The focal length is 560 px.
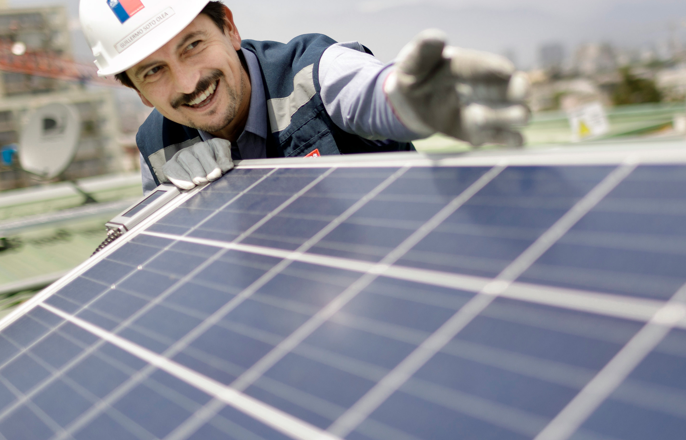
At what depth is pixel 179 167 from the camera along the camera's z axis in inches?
135

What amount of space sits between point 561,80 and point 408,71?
7764 cm

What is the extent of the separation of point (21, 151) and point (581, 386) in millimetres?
12402

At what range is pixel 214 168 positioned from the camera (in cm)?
333

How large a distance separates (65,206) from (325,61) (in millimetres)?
9290

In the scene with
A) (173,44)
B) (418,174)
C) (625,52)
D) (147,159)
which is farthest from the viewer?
(625,52)

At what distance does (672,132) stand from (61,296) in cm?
2033

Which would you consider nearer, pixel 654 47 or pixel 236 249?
pixel 236 249

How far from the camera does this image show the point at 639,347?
3.50ft

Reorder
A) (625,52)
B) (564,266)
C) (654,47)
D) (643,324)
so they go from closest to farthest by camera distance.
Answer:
(643,324), (564,266), (654,47), (625,52)

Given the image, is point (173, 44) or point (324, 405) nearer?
point (324, 405)

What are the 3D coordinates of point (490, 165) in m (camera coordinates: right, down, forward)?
(0.48, -0.18, 1.77)

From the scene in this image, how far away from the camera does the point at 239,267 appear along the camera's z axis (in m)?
2.11

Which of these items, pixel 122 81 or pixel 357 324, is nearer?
pixel 357 324

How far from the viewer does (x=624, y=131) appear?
63.8 feet

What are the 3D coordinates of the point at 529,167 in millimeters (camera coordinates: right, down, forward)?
(569, -161, 1666)

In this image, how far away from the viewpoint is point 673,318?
1.07 meters

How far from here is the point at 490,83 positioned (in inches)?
68.2

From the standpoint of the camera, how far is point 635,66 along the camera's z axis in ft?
206

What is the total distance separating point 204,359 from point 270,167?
54.1 inches

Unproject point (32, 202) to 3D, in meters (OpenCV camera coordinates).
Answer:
(-6.43, -0.37, 12.05)

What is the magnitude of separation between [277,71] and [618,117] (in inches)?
977

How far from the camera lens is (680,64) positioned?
44.4 metres
